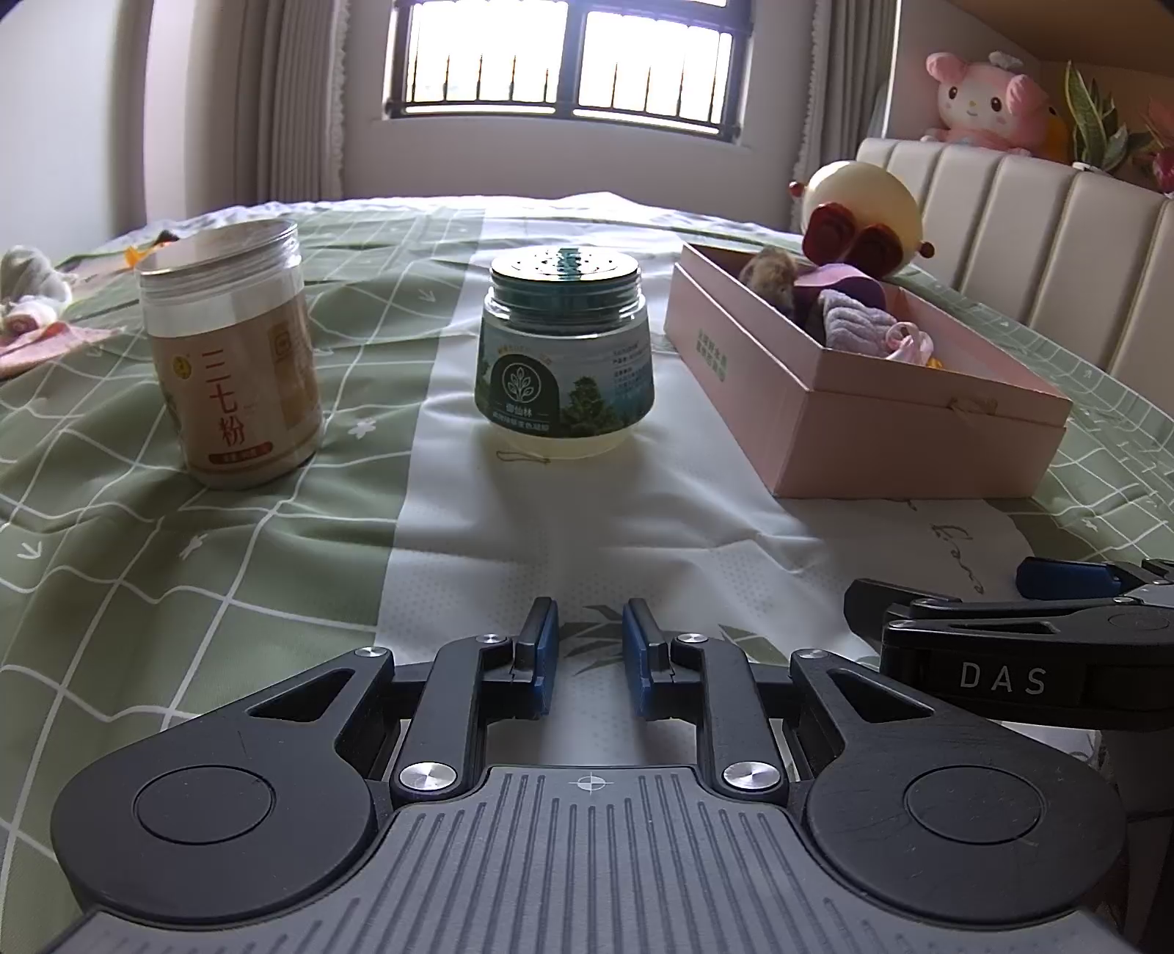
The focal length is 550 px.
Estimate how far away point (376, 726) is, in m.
0.078
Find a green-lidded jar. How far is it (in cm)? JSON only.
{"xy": [565, 352], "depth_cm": 21.4}
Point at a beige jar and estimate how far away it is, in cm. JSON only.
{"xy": [231, 352], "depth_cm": 17.1}
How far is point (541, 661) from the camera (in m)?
0.108
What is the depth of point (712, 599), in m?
0.174
